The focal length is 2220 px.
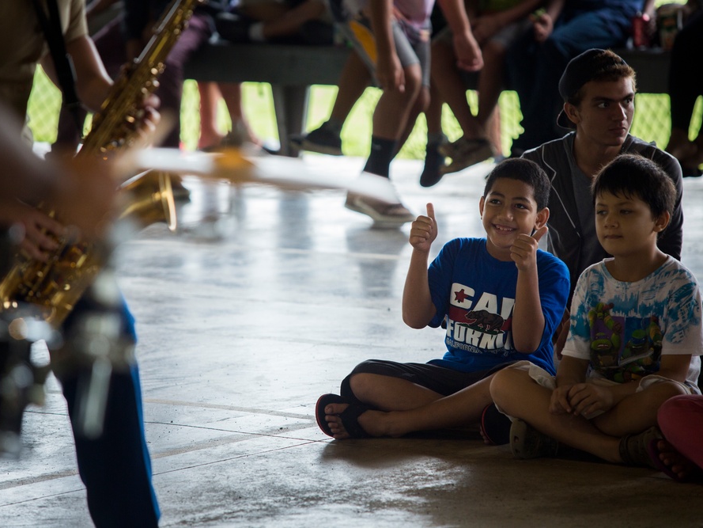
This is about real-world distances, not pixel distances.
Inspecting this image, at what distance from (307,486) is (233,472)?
26cm

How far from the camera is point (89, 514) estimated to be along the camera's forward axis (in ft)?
14.2

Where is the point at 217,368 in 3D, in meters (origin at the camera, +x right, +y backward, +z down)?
(-0.43, -7.04, 0.33)

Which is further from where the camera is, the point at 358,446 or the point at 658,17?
the point at 658,17

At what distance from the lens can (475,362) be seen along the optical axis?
595 cm

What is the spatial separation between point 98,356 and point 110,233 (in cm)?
45

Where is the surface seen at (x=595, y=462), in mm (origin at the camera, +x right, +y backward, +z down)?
(586, -5343, 477)

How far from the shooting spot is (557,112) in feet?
41.9

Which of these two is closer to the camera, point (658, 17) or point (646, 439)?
point (646, 439)

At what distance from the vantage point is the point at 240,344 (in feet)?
25.1

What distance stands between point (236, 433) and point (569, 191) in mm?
1538

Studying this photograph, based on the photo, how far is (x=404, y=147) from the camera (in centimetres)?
2275

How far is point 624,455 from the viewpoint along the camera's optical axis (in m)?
5.23

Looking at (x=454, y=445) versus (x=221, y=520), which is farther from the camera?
(x=454, y=445)

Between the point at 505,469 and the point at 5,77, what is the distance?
1.46 m

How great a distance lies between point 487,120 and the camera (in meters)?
13.6

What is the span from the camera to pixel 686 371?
5278 mm

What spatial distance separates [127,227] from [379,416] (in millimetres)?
1988

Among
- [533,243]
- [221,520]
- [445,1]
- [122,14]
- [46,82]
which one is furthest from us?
[46,82]

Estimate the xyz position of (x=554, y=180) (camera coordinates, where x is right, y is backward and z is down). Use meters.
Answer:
(0.62, -6.73, -0.25)

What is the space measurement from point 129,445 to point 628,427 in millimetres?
1653

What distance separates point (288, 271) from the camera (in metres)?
10.3

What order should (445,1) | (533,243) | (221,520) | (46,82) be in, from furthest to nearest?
(46,82), (445,1), (533,243), (221,520)
